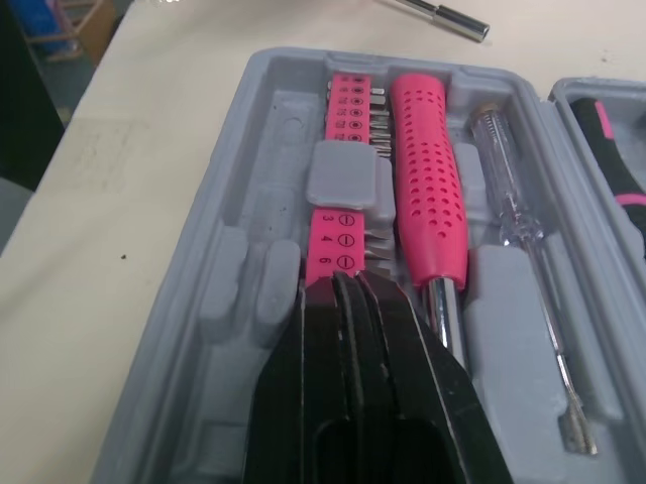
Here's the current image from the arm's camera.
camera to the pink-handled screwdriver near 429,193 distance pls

4.9 inches

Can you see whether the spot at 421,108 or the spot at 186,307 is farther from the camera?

the spot at 421,108

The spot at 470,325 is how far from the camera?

4.1 inches

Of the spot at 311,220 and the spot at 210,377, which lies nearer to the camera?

the spot at 210,377

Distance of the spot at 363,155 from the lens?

5.3 inches

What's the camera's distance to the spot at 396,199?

5.2 inches

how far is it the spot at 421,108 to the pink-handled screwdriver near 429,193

1.8 inches

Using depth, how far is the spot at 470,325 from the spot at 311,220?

2.2 inches

